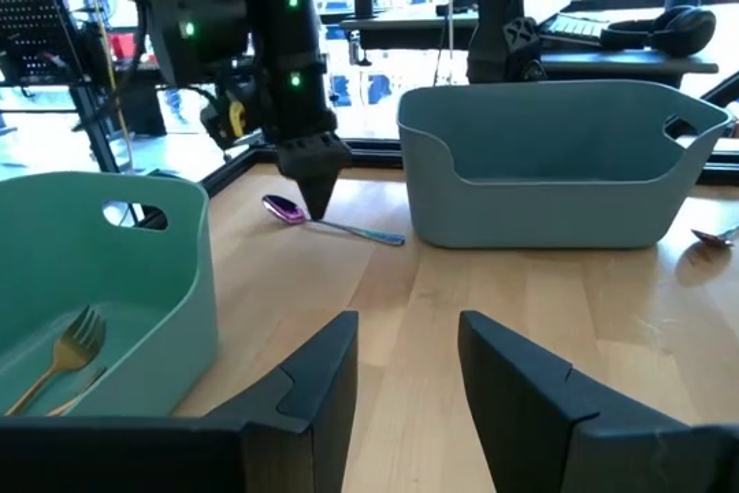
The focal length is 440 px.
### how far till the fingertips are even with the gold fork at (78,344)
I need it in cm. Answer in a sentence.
Measured along the approach axis, the fingertips are short of the gold fork at (78,344) by 18.1 centimeters.

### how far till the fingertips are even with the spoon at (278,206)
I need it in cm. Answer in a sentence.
Measured along the approach axis, the fingertips are short of the spoon at (278,206) by 39.8 centimeters.

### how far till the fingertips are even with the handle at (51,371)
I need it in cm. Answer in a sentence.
Measured along the approach axis, the fingertips are short of the handle at (51,371) by 16.5 centimeters.

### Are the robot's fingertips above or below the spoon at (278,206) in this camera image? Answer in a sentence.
The robot's fingertips appear below the spoon at (278,206) in the camera image.

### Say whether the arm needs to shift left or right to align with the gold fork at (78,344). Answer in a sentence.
The side of the gripper that the gold fork at (78,344) is on is the left.

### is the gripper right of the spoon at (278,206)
yes

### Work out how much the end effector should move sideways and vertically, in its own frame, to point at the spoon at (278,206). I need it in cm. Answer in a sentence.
To line the gripper up with the spoon at (278,206) in its own frame, it should move 11.3 centimeters to the left and 6.9 centimeters down.

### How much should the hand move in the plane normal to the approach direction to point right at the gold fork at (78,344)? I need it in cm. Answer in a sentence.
Aligning the claw with the gold fork at (78,344) in the gripper's frame takes 22.1 centimeters to the left and 11.8 centimeters down.

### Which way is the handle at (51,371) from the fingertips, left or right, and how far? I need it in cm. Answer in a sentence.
Lining my fingers up with the handle at (51,371) takes a sideways move of 23.3 centimeters to the left.

